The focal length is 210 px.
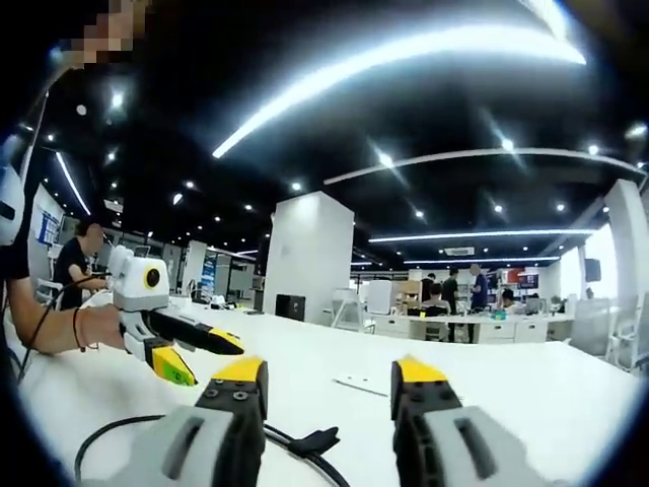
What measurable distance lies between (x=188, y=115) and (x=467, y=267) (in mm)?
6713

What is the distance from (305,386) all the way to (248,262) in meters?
5.117

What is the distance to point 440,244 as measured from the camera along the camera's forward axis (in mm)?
4905

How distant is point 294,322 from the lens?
123.3 centimetres

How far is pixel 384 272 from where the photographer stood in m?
5.070

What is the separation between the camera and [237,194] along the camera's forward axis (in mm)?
3686

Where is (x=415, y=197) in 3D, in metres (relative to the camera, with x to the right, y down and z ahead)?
(1.546, -1.073, 3.414)

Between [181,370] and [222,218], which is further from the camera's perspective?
[222,218]

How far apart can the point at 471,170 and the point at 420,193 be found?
1.014 m

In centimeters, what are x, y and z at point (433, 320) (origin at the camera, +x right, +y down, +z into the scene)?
(110.3, 63.9, 195.4)

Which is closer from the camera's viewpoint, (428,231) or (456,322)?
(456,322)

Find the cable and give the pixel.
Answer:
(131,420)

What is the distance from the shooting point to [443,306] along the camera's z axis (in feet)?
8.798

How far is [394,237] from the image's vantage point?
16.100 ft

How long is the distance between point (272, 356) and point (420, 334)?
244.4 cm

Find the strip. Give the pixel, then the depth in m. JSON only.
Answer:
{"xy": [366, 390], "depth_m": 0.345}

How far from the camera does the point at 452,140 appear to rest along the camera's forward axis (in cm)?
197.0

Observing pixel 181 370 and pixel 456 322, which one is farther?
pixel 456 322

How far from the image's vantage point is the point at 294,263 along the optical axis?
3.136 metres
